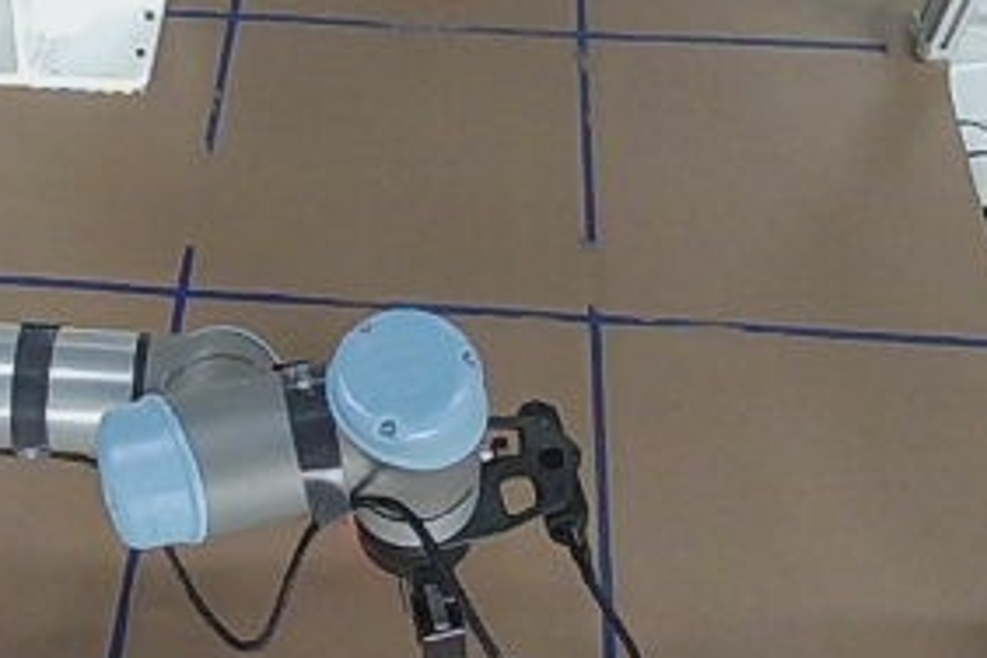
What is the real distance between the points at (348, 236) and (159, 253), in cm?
18.9
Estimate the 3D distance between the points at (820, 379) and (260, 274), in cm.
53.8
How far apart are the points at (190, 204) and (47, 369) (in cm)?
60.3
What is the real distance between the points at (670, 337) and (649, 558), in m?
0.24
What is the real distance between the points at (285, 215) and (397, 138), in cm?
16.0
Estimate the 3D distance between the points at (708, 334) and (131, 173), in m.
0.60
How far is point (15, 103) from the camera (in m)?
1.41
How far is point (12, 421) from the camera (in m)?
0.74
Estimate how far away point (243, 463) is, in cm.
62.6
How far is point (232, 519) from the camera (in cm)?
63.8
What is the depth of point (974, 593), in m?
1.08
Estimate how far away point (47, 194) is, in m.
1.33
